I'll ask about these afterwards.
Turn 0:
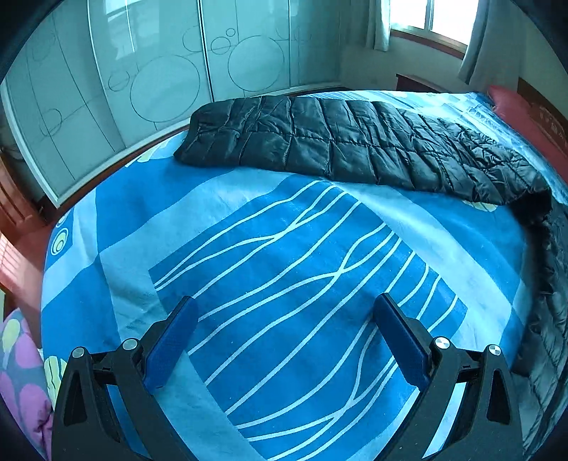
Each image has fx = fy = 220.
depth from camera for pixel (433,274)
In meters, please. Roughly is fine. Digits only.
0.11
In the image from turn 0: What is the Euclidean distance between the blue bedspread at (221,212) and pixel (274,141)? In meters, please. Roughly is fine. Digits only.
0.08
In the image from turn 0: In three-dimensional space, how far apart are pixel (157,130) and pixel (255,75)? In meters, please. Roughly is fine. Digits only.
0.88
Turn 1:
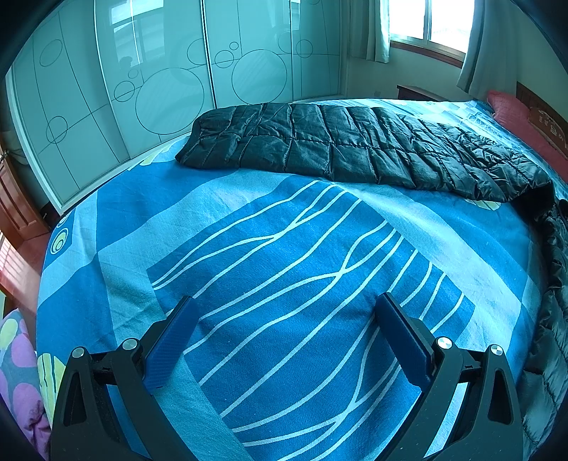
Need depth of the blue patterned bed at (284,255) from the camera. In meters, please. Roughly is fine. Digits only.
0.12
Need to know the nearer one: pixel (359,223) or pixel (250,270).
pixel (250,270)
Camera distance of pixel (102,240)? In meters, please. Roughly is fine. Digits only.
0.12
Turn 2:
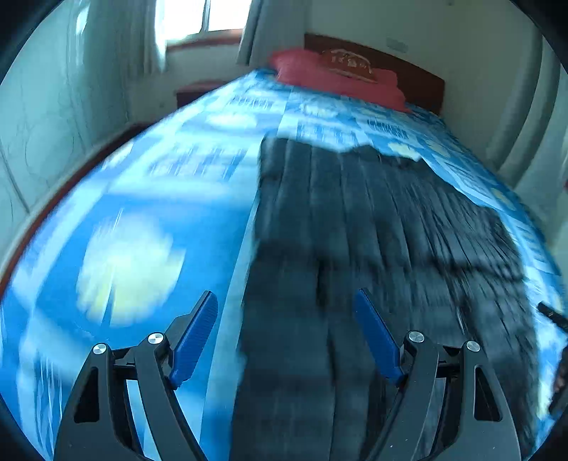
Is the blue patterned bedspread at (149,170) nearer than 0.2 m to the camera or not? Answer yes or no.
no
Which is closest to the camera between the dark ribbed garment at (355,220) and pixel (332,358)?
pixel (332,358)
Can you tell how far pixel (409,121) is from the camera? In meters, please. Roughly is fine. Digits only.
0.89
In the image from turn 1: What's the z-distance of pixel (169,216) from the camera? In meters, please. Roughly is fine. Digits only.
0.14
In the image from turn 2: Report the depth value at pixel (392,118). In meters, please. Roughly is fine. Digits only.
0.83
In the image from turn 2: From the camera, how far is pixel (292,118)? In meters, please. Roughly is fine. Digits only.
0.57
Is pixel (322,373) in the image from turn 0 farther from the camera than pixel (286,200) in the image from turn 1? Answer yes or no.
no
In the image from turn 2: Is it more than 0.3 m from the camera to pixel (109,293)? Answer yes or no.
no
